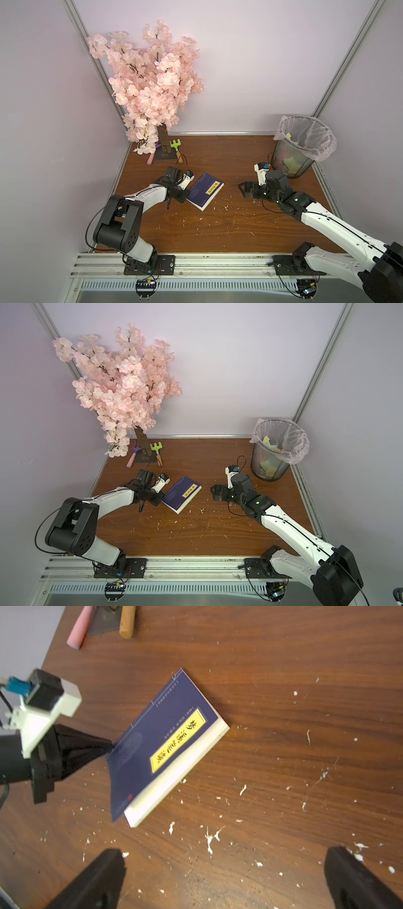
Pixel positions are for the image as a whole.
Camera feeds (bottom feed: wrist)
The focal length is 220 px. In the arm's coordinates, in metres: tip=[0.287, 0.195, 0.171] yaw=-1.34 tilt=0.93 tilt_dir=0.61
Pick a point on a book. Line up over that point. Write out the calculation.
Book: pixel (165, 733)
Going straight down, the gripper lands at: (283, 835)
Gap right in the image ≈ -0.158 m
Gap up in the image ≈ 0.125 m
Image right, in the arm's axes = (cos(yaw), sin(yaw)) = (cos(-1.34), sin(-1.34)) = (0.229, -0.973)
Image up, in the arm's axes = (-sin(yaw), cos(yaw)) = (0.973, 0.229)
Move = gap right * image right + gap up * image up = -0.158 * (0.229, -0.973) + 0.125 * (0.973, 0.229) = (0.085, 0.182) m
Goal = tip + move = (0.287, 0.195) + (0.085, 0.182) = (0.372, 0.377) m
Length of the move = sqrt(0.085^2 + 0.182^2) = 0.201 m
Lined up before moving (within 0.02 m)? 0.201 >= 0.02, so no
